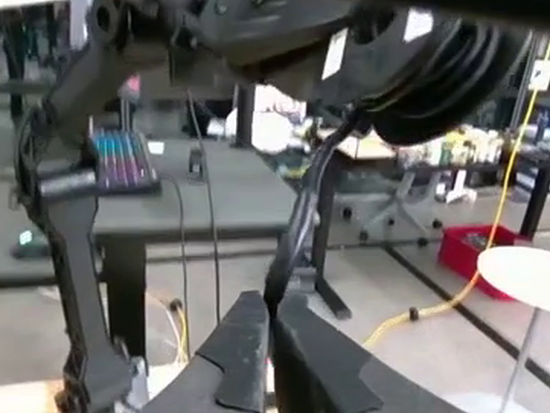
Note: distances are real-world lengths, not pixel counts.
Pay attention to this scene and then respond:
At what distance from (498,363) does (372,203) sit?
1.67 metres

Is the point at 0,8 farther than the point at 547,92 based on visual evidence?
No

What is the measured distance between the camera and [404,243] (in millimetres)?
3377

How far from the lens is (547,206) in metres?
4.27

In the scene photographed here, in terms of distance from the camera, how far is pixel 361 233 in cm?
338.2

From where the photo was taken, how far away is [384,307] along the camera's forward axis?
258.7cm

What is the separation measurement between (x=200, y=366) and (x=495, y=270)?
1.72m

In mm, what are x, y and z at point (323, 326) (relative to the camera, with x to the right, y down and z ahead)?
(8, 21, 86)

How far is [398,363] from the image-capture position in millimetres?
2170

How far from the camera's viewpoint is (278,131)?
3.02m

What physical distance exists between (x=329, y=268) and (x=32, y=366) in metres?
1.70

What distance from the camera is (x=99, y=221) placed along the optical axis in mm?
874

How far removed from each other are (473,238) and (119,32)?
302.6 cm

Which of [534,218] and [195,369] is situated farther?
[534,218]

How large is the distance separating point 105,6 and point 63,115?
150mm

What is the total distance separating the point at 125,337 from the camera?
37.12 inches

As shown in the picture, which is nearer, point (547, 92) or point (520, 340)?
point (520, 340)

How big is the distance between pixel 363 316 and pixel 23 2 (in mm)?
2665

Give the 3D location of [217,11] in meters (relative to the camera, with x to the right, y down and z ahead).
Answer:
(-0.027, -0.091, 0.232)

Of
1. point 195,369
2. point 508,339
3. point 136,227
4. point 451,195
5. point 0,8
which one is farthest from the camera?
point 451,195

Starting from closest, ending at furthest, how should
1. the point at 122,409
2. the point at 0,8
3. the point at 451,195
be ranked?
the point at 122,409, the point at 0,8, the point at 451,195

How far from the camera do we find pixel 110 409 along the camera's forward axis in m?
0.61

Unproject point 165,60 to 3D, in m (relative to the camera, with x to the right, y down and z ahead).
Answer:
(-0.086, -0.114, 0.380)
